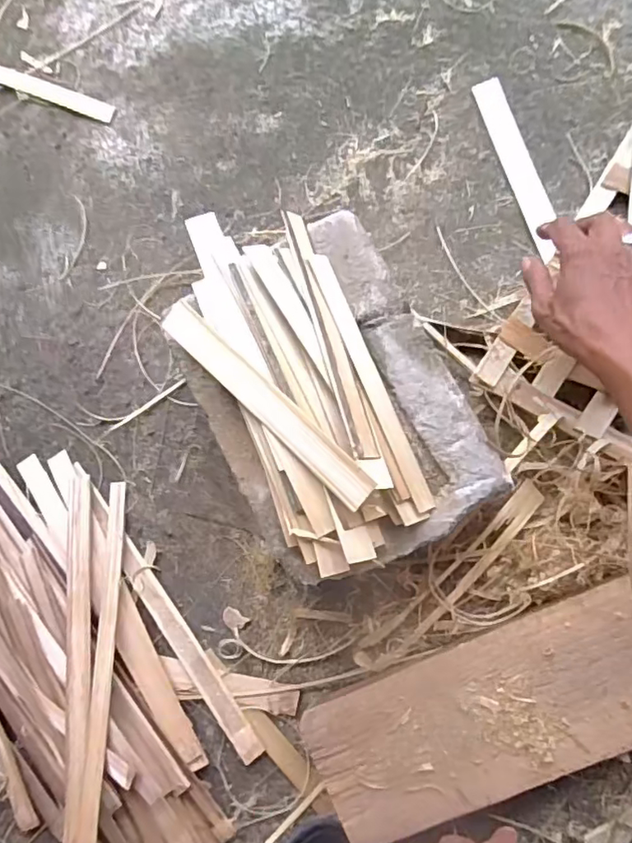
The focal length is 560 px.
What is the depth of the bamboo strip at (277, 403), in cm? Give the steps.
Opposite edges: (169, 309), (367, 500)
Actual size ≈ 21.3 cm
Size in the image = √((367 - 169)² + (500 - 309)²) = 275 px
Distance = focal length × actual size / size in the image = 560 × 21.3 / 275 = 43.4 cm
